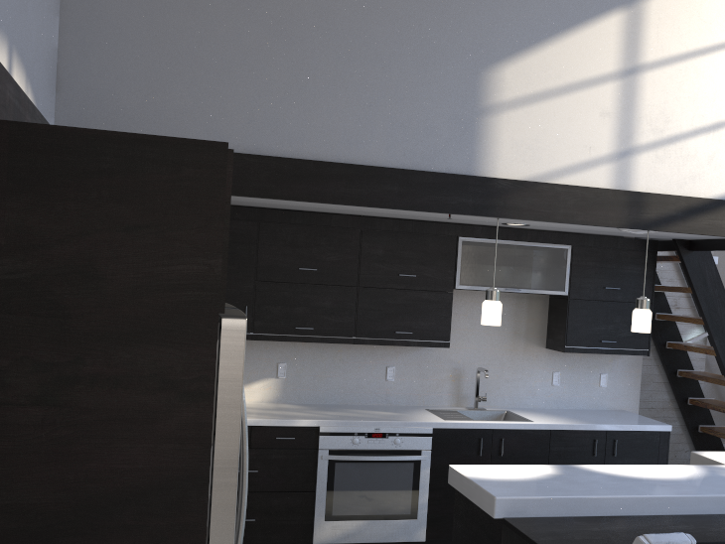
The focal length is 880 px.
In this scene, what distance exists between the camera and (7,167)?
6.63 ft

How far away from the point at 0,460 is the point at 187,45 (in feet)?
7.97

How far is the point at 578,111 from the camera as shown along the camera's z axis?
443 centimetres

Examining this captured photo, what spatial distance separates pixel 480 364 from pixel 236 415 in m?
4.81

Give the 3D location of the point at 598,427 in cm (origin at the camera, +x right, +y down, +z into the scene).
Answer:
(172, 113, 630)

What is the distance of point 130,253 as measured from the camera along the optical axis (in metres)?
2.08

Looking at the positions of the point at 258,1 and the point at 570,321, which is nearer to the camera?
the point at 258,1

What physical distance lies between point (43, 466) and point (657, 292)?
6.37 meters

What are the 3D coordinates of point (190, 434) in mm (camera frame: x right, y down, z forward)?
(-413, 390, 2120)

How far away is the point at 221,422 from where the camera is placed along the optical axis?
215 cm

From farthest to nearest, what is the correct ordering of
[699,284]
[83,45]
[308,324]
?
[699,284] → [308,324] → [83,45]

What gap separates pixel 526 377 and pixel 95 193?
5.29 metres

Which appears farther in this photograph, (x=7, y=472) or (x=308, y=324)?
(x=308, y=324)

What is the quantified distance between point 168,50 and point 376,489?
10.7 ft

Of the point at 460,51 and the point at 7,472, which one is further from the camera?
the point at 460,51

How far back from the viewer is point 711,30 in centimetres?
459

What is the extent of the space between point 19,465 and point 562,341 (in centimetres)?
515

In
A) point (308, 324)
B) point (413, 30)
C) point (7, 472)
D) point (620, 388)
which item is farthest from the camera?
point (620, 388)

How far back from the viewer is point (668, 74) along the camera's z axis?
4540 mm

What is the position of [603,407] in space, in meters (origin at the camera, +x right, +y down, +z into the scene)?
(1.96, 1.10, 7.05)

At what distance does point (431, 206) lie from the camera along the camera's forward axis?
13.9ft

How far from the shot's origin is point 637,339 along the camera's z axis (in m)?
6.74

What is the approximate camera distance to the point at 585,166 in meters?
4.44
